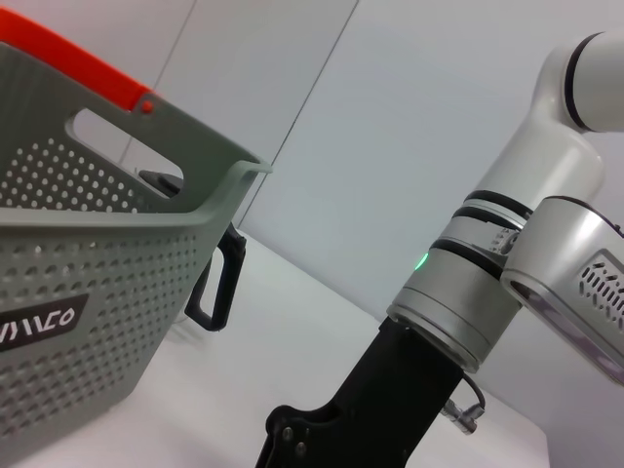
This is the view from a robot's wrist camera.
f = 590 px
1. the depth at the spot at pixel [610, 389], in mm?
It's roughly 850mm from the lens.
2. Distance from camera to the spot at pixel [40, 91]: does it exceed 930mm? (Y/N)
N
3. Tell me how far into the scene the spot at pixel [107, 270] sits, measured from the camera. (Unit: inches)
It's about 11.2in away.
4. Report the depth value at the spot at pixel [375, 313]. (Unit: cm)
The spot at pixel [375, 313] sits about 97.1cm away.
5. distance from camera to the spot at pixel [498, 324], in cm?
Roughly 34.9cm.
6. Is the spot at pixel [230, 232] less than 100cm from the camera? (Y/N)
Y
